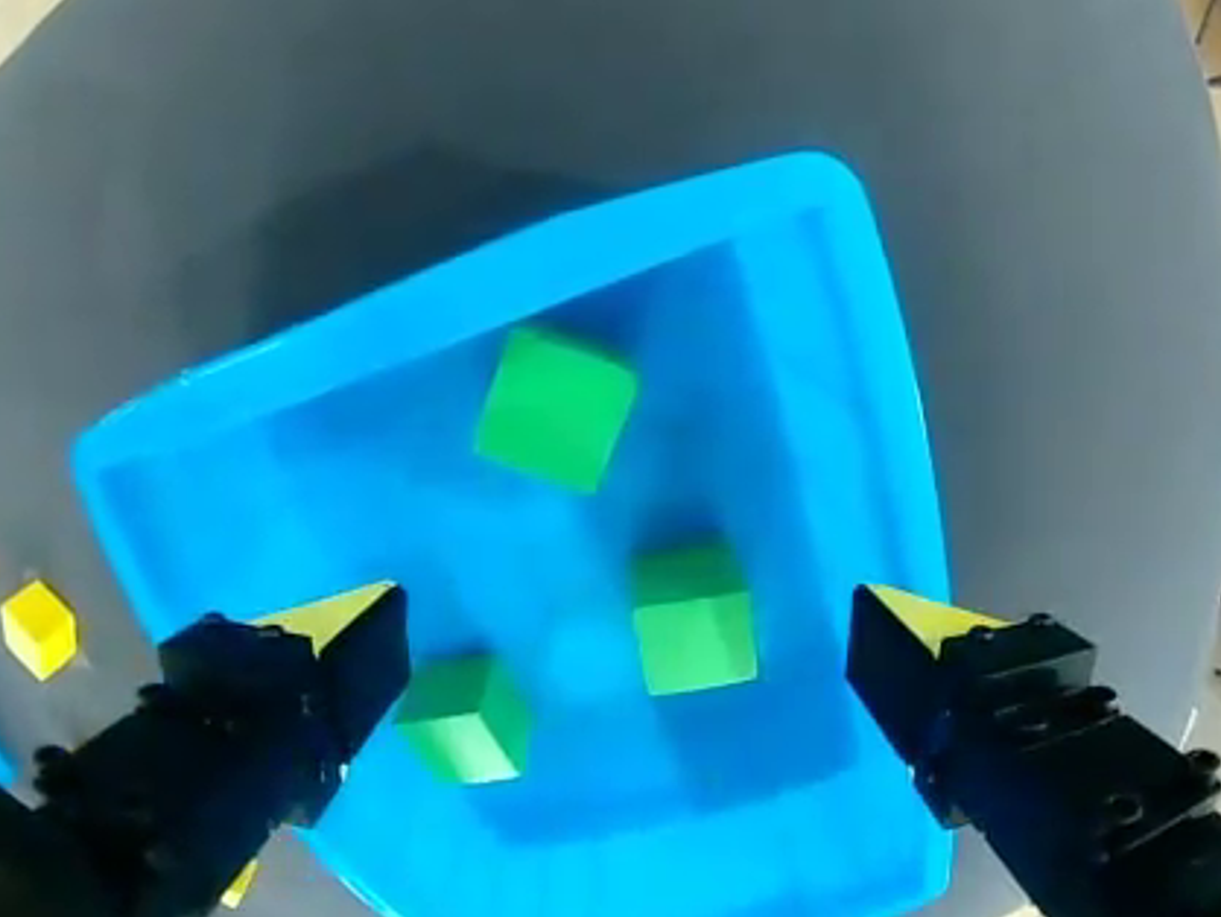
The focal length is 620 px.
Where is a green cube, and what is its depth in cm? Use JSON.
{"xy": [556, 410], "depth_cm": 13.0}
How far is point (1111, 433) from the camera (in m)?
0.179
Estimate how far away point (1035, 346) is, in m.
0.171
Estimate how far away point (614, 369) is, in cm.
13.0
